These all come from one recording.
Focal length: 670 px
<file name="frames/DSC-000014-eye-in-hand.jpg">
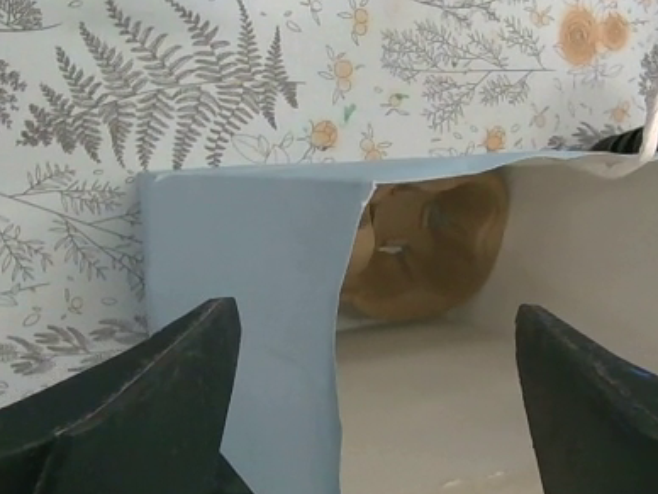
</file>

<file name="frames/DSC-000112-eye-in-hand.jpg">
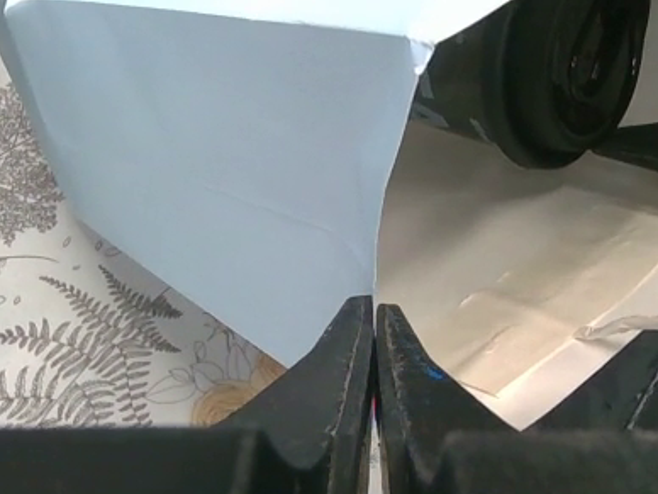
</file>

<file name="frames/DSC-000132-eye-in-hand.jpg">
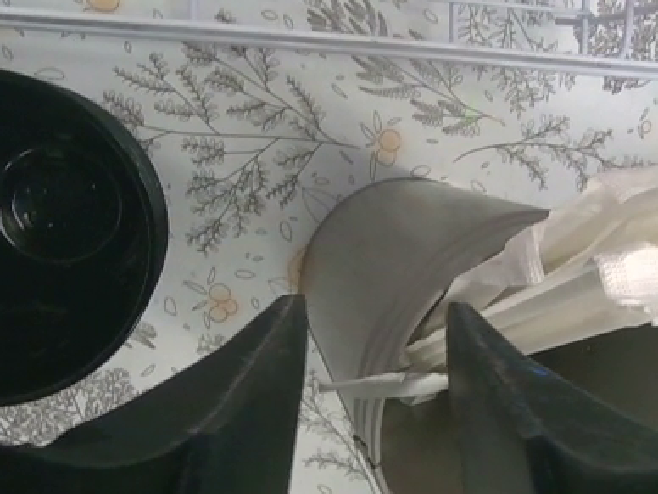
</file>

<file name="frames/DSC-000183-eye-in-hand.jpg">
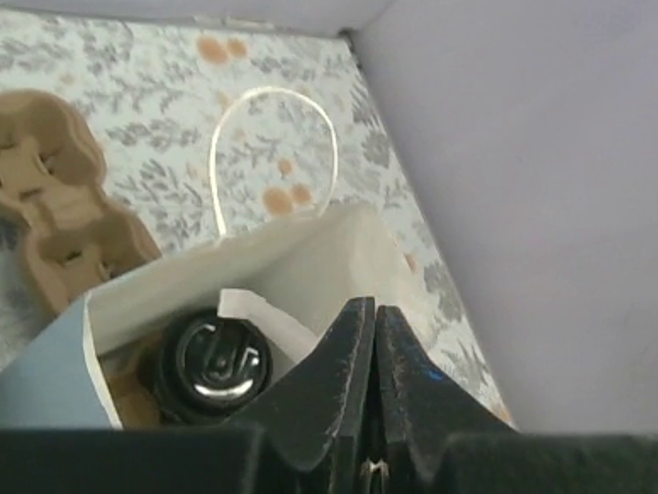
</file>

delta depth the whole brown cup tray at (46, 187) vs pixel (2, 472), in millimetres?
Approximately 547 mm

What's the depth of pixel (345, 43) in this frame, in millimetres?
Approximately 982 mm

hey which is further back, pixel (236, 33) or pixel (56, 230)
Pixel (236, 33)

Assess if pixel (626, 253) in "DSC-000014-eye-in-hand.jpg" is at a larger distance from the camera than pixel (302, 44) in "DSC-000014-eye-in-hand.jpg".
No

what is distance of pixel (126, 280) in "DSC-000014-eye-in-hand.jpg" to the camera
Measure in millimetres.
Approximately 384 mm

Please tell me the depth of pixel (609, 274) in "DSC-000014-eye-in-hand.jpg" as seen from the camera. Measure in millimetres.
Approximately 351 mm

